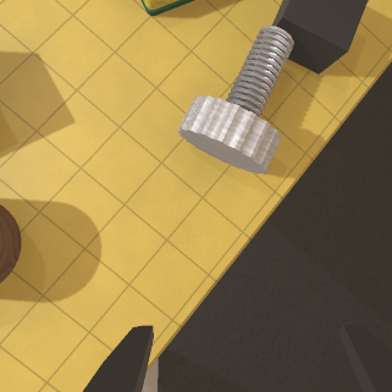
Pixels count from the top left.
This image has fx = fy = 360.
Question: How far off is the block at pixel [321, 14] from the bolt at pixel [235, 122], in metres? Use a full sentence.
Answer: The distance separating the bolt at pixel [235, 122] and the block at pixel [321, 14] is roughly 0.075 metres.

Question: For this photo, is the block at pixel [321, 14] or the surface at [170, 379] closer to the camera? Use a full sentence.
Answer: Of the two, the block at pixel [321, 14] and the surface at [170, 379], the one nearest the camera is the block at pixel [321, 14].

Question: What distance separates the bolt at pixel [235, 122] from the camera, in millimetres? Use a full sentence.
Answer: The estimated depth of the bolt at pixel [235, 122] from the camera is 154 millimetres.

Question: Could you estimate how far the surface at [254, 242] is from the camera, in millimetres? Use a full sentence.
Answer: From the viewpoint of this photo, the surface at [254, 242] is 1140 millimetres away.

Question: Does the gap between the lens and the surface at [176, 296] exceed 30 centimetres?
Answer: No

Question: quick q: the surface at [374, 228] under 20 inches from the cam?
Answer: No

